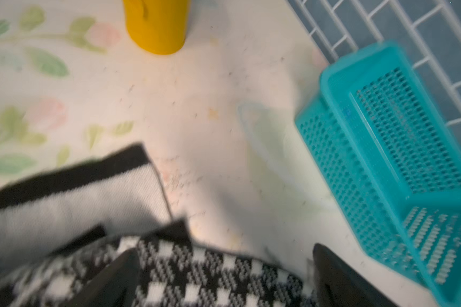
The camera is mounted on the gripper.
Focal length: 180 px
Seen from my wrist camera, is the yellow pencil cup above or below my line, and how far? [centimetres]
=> Up 13.6 cm.
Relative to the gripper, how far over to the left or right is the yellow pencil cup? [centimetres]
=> Left 7.8 cm.
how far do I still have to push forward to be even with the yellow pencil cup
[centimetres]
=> Roughly 20.8 cm.
